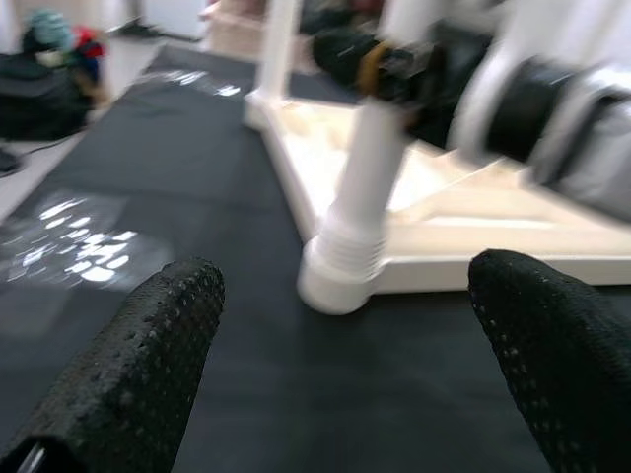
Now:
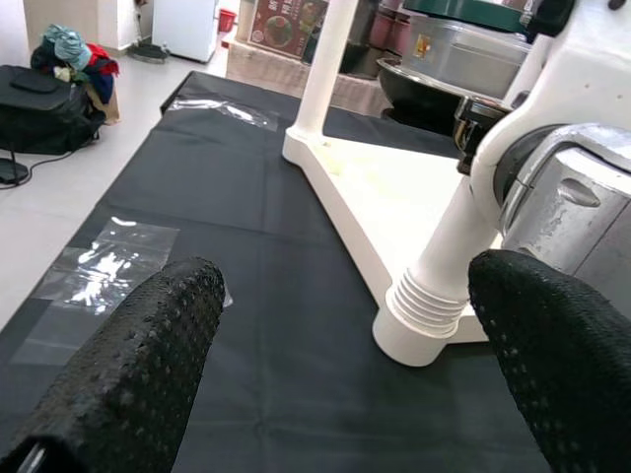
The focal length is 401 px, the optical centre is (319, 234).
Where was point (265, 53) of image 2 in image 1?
[249, 24]
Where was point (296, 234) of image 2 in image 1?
[245, 197]
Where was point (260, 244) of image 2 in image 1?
[206, 209]
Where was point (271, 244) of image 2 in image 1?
[217, 208]
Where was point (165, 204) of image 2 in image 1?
[114, 175]
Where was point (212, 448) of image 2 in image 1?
hidden
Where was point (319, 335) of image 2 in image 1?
[252, 289]
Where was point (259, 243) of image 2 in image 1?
[205, 208]
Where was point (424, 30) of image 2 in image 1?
out of view
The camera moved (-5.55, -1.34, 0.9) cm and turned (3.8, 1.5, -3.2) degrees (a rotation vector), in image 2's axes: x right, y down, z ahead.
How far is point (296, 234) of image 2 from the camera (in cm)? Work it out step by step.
Match in image 1: (245, 197)
Lens distortion: small
Corrected for the turn = (245, 197) rotated by (-3.8, -1.5, 3.2) degrees = (236, 219)
Disparity in x = 236 − 296 = -60 px
Pixels from centre = 236 − 319 = -83 px
Depth = (focal length × move right − pixels from centre × move ahead) ÷ disparity = (401 × (-5.55) − (-83) × 0.9) ÷ (-60) = (-2225.55 − (-74.7)) ÷ (-60) = -2150.85 ÷ (-60) = 35.8 cm
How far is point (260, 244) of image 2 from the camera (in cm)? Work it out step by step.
Match in image 1: (206, 209)
Lens distortion: small
Corrected for the turn = (206, 209) rotated by (-3.8, -1.5, 3.2) degrees = (196, 229)
Disparity in x = 196 − 260 = -64 px
Pixels from centre = 196 − 319 = -123 px
Depth = (focal length × move right − pixels from centre × move ahead) ÷ disparity = (401 × (-5.55) − (-123) × 0.9) ÷ (-64) = (-2225.55 − (-110.7)) ÷ (-64) = -2114.85 ÷ (-64) = 33.0 cm
